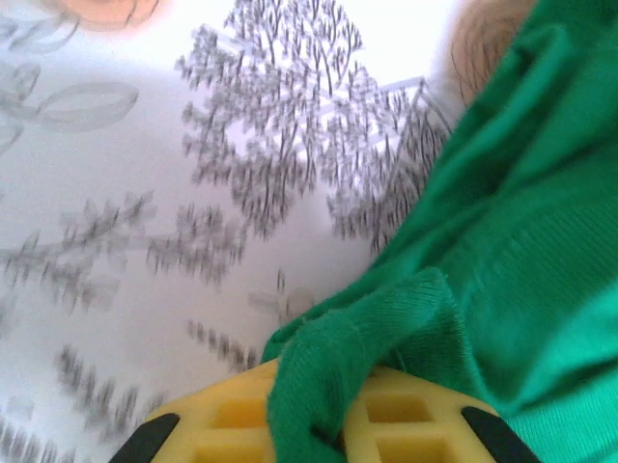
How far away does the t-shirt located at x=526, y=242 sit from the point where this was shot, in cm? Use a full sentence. Seen from the camera, the t-shirt located at x=526, y=242 lies at a depth of 8.4 cm.
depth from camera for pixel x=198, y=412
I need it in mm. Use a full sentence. The estimated depth of pixel x=198, y=412 from the camera is 71 mm.
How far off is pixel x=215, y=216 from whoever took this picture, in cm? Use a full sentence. Looking through the camera, pixel x=215, y=216 is about 9.1 cm away.
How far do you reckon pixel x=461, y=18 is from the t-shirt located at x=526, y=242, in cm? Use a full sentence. Between pixel x=461, y=18 and the t-shirt located at x=526, y=242, the distance is 6.3 cm.
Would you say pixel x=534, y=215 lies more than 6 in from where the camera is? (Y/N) N
